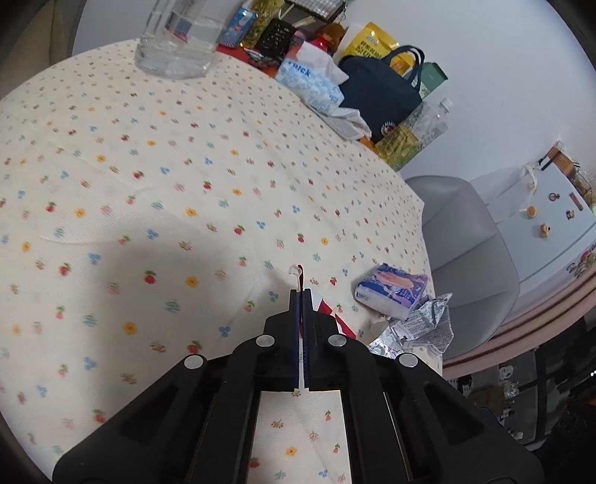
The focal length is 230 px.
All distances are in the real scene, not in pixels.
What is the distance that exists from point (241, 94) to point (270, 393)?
349mm

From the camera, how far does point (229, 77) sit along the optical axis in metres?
0.286

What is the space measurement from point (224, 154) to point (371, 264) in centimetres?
18.8

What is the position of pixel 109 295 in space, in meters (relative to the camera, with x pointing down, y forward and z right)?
(0.030, 0.088, -0.100)

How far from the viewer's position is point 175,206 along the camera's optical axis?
13.9 centimetres

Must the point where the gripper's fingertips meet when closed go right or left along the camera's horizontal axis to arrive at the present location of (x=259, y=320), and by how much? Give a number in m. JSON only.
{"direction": "left", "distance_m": 0.024}

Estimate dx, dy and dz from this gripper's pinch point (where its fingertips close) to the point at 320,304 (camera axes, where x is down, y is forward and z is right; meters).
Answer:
(0.012, 0.027, 0.016)

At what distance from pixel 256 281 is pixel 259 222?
0.049m

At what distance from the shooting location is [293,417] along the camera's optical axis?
110 mm

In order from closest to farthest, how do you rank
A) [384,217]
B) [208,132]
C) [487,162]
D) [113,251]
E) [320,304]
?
[113,251] → [320,304] → [208,132] → [384,217] → [487,162]

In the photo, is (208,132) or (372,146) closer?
(208,132)

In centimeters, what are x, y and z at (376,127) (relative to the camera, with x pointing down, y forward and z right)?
(-27.4, 49.7, 19.5)

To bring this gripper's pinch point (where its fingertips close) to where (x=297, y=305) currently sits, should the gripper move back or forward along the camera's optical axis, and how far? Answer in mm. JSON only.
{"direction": "back", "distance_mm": 24}

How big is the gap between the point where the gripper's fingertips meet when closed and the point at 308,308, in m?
0.027

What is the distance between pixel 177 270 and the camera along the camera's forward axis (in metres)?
0.120

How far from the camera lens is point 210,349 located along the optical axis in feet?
0.356

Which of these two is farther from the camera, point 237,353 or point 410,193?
point 410,193

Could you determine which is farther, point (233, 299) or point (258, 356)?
point (233, 299)

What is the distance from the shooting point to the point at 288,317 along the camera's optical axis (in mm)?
97

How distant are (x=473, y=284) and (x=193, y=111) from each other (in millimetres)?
659

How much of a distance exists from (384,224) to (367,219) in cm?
4.3

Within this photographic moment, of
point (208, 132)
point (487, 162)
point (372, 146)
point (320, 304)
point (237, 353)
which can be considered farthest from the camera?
point (487, 162)

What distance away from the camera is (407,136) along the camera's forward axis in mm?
436

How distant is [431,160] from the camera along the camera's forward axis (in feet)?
2.832

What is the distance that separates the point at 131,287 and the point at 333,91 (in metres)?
0.447

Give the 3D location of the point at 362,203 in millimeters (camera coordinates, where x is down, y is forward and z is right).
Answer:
(-47, 297, 86)

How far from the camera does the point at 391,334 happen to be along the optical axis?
165 mm
